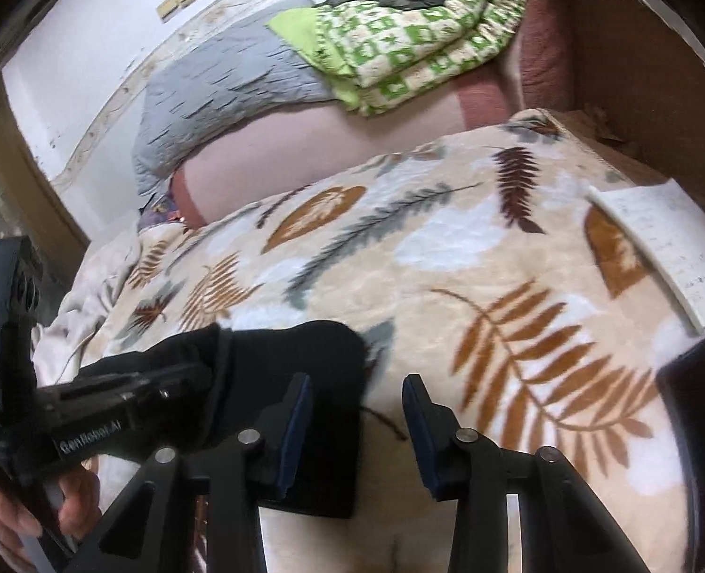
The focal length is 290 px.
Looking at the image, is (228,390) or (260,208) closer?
(228,390)

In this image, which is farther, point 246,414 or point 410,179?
point 410,179

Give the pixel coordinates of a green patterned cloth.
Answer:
[414,43]

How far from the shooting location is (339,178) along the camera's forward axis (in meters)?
0.486

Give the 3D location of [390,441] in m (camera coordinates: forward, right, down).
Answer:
(0.157, 0.023, 0.094)

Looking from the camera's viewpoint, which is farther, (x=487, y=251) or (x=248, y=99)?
(x=248, y=99)

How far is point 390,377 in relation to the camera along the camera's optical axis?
189mm

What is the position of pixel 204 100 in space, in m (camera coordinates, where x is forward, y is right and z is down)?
(0.466, -0.313, -0.404)

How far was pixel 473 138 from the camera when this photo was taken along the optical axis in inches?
16.20

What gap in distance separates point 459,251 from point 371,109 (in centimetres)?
33.9

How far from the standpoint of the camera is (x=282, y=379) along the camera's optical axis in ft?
0.612

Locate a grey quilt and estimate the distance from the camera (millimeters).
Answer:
(217, 95), 459 millimeters

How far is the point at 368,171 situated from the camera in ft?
1.500

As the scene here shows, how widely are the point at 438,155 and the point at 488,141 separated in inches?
3.58

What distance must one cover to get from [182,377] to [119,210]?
1340 millimetres

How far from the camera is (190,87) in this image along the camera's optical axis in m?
0.479

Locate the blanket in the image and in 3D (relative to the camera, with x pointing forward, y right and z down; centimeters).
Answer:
(514, 274), at (20.3, 12.7, -1.1)

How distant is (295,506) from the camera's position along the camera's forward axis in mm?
136

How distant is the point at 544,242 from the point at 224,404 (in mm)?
285

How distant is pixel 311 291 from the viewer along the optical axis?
0.286m
